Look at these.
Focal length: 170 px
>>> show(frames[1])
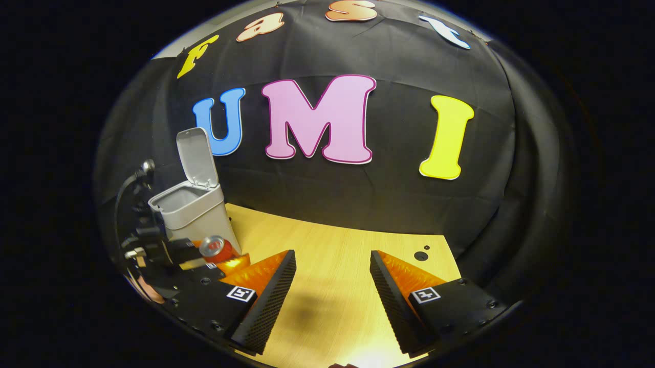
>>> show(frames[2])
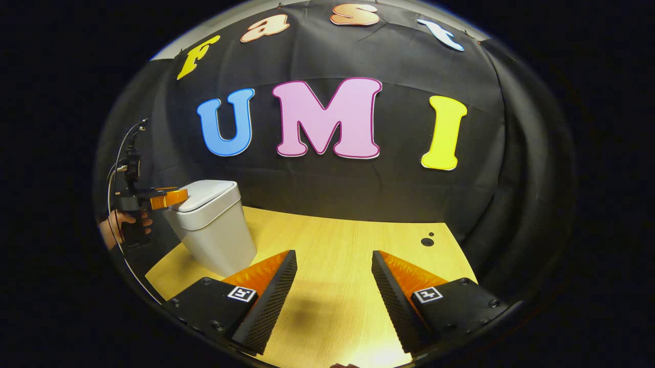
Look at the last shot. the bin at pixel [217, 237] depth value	12.1 in
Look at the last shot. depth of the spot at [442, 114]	15.2 in
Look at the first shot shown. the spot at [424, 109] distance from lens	13.5 in
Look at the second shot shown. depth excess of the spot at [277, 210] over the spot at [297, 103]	11.4 in
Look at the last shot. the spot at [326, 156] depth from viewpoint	21.2 in
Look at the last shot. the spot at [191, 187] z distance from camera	13.4 in
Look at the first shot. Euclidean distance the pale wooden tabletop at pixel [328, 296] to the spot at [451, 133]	24.9 in
